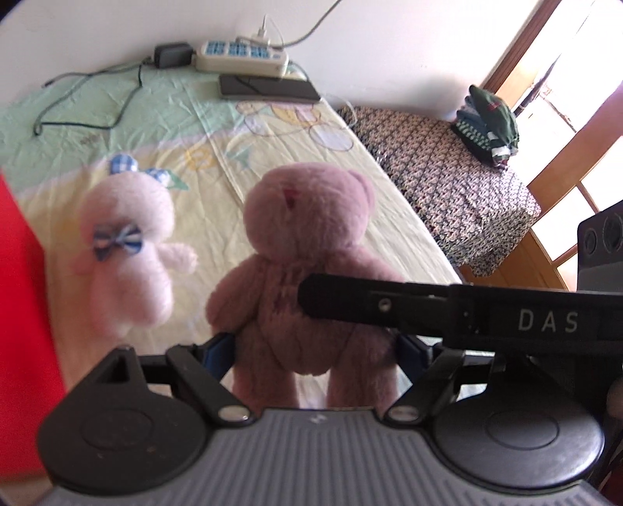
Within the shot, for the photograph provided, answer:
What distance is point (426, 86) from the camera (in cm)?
83.5

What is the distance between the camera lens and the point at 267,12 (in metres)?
0.423

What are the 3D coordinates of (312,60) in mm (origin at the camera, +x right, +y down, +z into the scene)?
(-21, -487, 592)

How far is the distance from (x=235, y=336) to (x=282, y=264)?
0.039m

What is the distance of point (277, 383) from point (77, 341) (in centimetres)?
18.1

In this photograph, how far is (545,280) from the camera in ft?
3.416

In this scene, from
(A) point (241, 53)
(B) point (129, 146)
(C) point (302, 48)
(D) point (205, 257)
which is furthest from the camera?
(C) point (302, 48)

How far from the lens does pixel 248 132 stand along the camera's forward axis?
0.344 meters

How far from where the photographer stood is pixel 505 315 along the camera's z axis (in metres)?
0.071

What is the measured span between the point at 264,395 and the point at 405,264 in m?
0.237

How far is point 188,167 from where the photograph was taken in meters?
0.285

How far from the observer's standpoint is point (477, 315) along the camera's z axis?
0.075 m

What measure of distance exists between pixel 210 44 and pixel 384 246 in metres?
0.477

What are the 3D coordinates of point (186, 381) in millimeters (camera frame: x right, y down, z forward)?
(-38, 35, 71)

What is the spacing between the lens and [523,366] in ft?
0.242

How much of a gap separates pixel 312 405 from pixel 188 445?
0.584 ft

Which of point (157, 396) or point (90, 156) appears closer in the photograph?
point (157, 396)

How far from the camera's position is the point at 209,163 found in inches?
11.72

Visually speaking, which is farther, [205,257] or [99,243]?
[205,257]

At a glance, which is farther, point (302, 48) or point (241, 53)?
point (302, 48)

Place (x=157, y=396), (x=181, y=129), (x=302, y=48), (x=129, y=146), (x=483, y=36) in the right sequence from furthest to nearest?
(x=483, y=36), (x=302, y=48), (x=181, y=129), (x=129, y=146), (x=157, y=396)

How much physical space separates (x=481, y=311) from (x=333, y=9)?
2.298ft

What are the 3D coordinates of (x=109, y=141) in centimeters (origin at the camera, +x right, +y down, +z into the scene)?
(-26.2, -14.6, 26.8)
